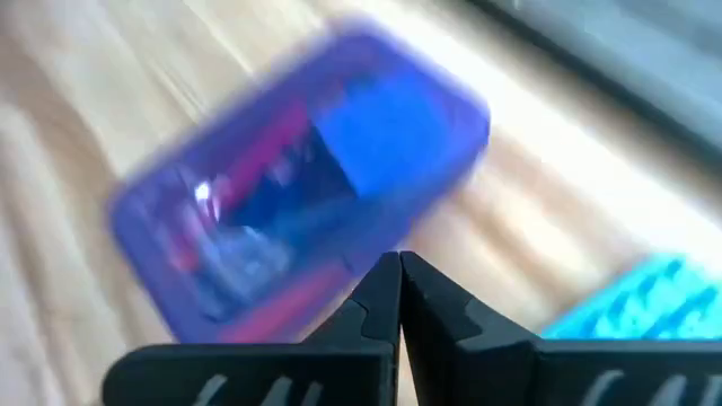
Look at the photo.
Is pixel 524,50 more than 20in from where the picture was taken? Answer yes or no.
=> no
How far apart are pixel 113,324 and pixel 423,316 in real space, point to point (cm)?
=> 23.1cm
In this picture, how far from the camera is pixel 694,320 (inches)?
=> 6.6in
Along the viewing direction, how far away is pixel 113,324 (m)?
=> 0.223m
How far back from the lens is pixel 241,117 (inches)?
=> 8.3in
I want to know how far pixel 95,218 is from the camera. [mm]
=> 253mm
